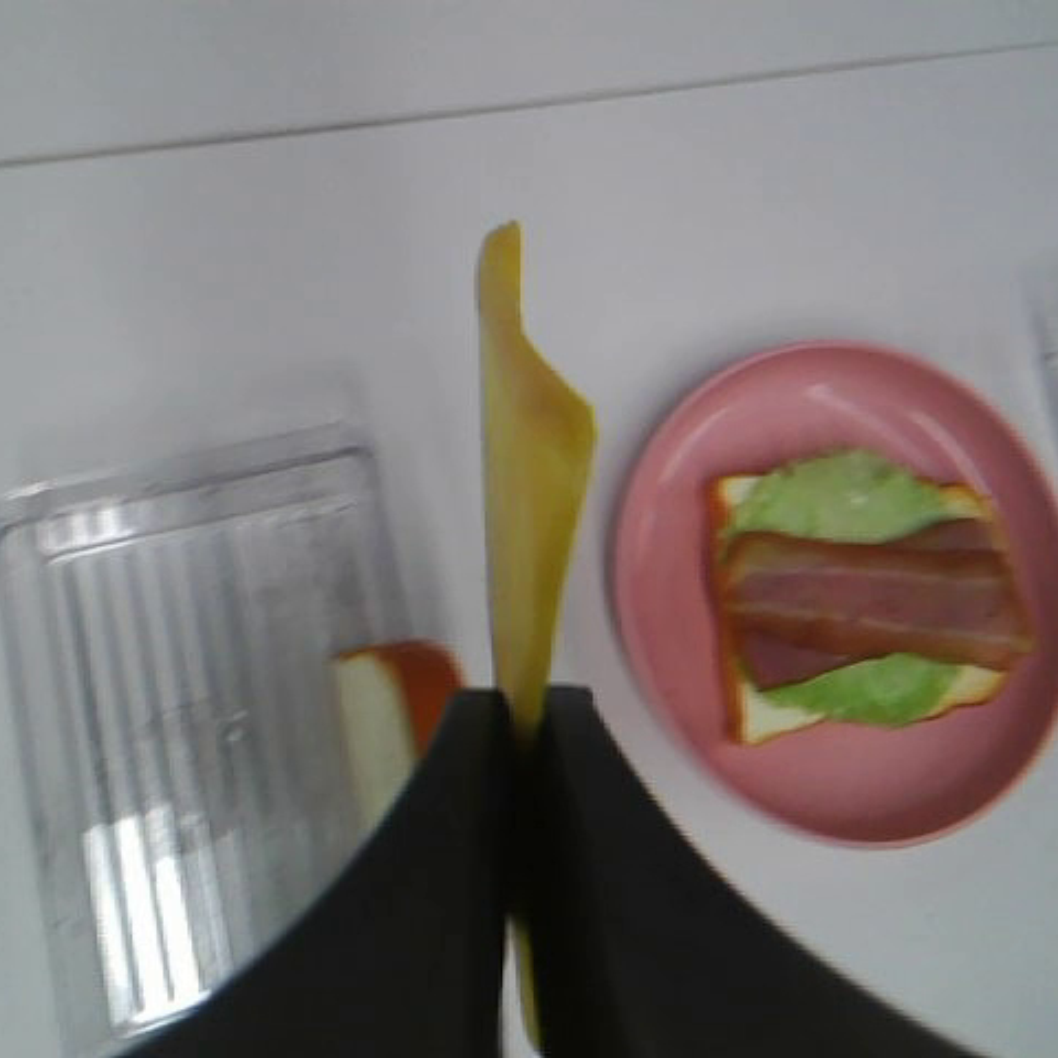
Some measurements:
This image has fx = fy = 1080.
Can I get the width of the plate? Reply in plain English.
From the image, the width of the plate is estimated at 20.6 centimetres.

